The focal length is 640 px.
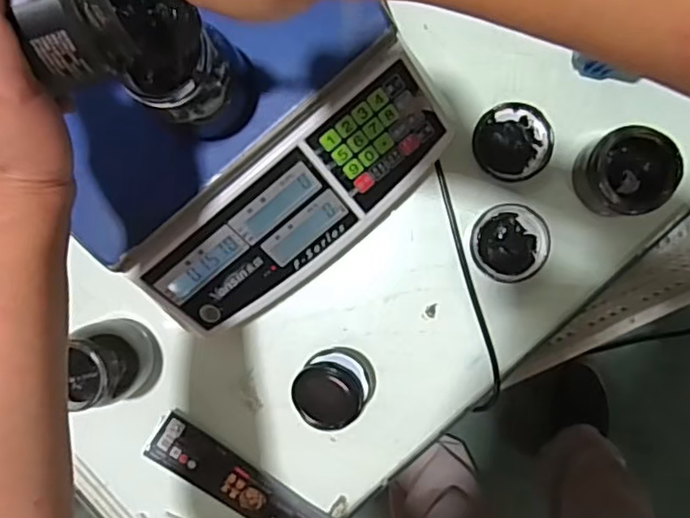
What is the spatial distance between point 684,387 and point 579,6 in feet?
3.894

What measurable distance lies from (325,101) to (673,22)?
0.341 m

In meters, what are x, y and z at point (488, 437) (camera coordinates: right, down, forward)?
(0.257, 0.320, 1.148)

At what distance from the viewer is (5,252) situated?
0.275 meters

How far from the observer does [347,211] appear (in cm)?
50.2

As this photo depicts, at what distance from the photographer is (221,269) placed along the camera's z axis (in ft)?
1.608

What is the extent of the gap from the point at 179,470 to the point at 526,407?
28.65 inches

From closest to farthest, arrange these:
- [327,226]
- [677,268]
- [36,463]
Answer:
[36,463], [327,226], [677,268]

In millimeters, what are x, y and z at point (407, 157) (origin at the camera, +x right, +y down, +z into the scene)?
(48, -79, 494)

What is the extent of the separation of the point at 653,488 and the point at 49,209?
1201 millimetres

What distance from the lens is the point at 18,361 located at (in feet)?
0.859

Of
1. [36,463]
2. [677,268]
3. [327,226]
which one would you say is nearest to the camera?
[36,463]

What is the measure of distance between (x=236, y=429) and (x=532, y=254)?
0.970 ft

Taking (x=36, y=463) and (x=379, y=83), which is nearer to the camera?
(x=36, y=463)

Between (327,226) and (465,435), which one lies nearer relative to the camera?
(327,226)

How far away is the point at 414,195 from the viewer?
0.541 m

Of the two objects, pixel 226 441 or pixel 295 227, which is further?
pixel 226 441

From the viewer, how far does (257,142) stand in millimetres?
440

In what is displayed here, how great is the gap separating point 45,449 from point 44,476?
11mm

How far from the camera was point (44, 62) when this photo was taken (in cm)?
27.0

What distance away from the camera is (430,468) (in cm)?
105.7

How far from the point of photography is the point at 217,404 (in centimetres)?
56.0

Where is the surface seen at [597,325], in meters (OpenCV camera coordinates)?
(0.346, 0.092, 0.878)
